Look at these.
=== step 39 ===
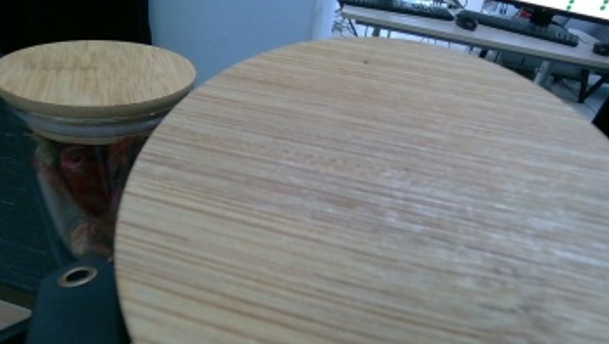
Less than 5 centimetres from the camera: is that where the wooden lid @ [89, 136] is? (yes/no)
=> no
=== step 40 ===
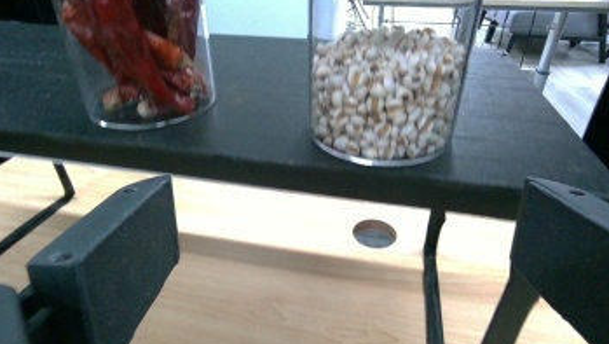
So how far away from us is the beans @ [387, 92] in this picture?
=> 13.1 centimetres
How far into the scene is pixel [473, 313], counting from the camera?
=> 31.2 centimetres
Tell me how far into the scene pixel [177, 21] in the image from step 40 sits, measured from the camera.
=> 16.1 centimetres
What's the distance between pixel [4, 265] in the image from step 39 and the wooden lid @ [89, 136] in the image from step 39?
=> 8.2 centimetres
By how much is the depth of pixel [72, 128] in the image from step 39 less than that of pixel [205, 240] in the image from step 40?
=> 27.8 centimetres
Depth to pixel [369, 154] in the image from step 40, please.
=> 14.3 centimetres
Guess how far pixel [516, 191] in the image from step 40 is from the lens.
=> 12.9 centimetres
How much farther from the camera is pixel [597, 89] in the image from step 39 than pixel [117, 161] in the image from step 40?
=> 293.6 centimetres
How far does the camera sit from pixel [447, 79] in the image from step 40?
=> 13.4 centimetres
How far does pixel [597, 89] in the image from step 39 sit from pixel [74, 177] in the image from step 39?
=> 395.0 centimetres
